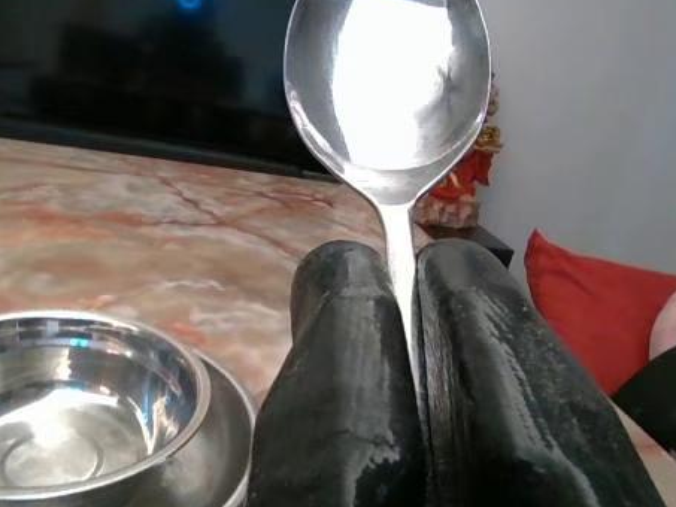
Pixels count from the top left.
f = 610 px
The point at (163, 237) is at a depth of 60.6cm.
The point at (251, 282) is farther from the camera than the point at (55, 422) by 25.2cm.
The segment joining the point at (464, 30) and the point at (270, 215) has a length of 64.2cm.
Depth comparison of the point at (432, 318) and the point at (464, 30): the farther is the point at (464, 30).
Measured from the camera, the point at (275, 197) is 84.1cm away.
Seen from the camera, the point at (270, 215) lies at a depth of 75.7cm.
